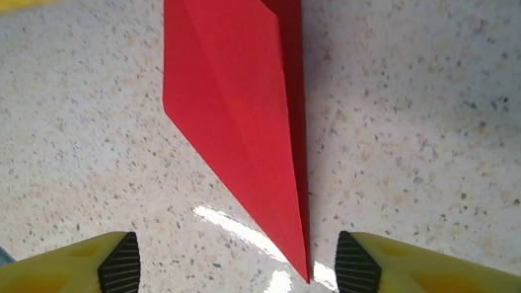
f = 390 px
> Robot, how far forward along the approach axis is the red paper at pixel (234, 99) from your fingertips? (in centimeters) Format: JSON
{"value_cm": 10.8}
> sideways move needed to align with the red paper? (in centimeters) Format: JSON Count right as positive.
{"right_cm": -0.1}
